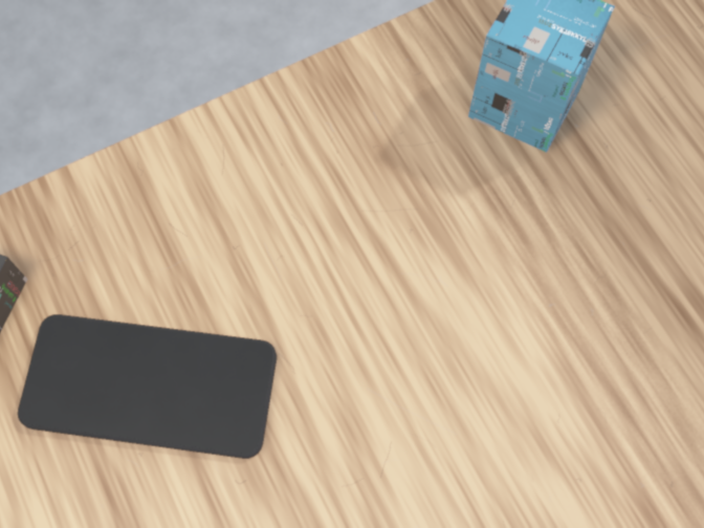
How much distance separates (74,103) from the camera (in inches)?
67.74

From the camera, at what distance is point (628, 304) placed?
61.0 centimetres

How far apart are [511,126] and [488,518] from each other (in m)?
0.261

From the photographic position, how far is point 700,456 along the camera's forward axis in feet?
1.882

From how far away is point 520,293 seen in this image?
61.2 centimetres

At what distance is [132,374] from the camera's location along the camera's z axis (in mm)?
583

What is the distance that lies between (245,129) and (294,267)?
0.367ft

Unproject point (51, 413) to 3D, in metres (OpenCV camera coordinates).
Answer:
(-0.187, 0.093, 0.573)

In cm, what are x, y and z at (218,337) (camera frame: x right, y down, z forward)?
(-8.5, 4.7, 59.2)

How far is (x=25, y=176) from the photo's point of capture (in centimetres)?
166.3

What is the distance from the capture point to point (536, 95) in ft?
1.965

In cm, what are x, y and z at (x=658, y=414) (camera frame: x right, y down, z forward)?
(18.9, 9.3, 58.3)

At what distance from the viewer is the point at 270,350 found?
0.589 m

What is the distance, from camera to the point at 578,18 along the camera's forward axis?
0.575 meters
